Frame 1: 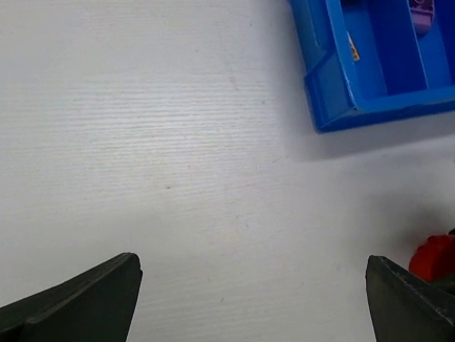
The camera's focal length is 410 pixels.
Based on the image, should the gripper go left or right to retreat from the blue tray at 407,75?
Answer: left
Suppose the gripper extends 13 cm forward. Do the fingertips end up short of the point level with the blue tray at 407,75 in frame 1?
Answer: yes
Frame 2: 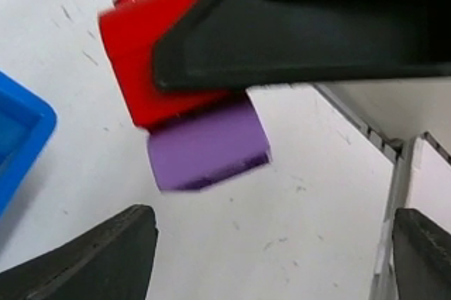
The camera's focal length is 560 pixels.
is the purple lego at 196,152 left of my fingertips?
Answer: yes
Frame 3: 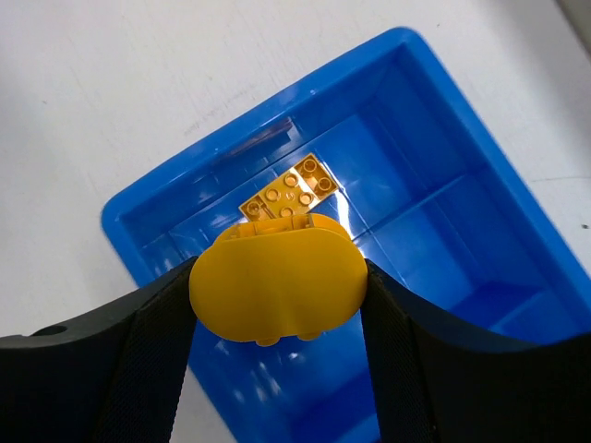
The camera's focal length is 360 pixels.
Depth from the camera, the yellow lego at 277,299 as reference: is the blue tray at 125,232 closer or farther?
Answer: farther
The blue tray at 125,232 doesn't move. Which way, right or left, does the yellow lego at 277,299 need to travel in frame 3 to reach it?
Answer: left
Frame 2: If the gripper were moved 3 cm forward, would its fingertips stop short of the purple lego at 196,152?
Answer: no
